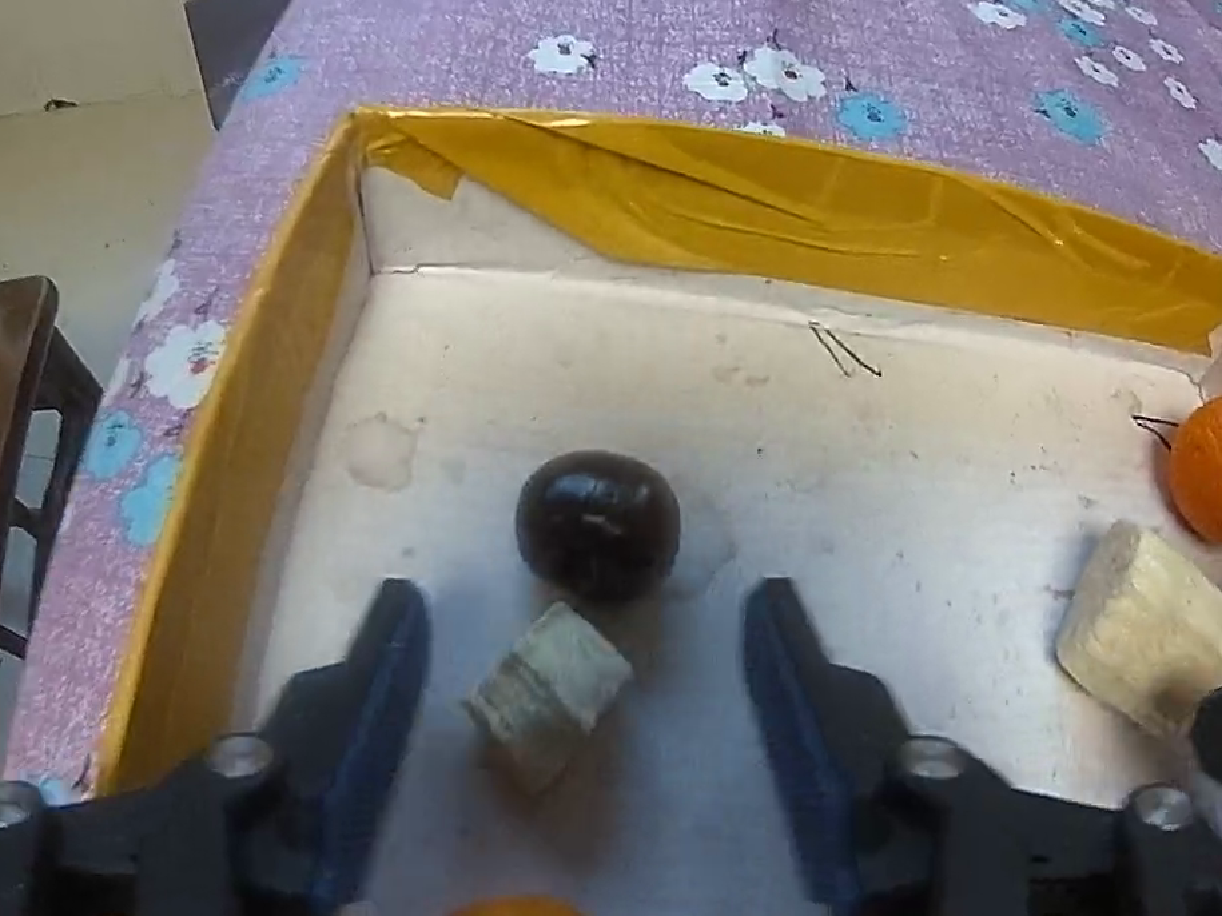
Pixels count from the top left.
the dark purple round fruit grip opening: 1 in
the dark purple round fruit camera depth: 5 in
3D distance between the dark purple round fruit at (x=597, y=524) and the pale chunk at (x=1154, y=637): 4 in
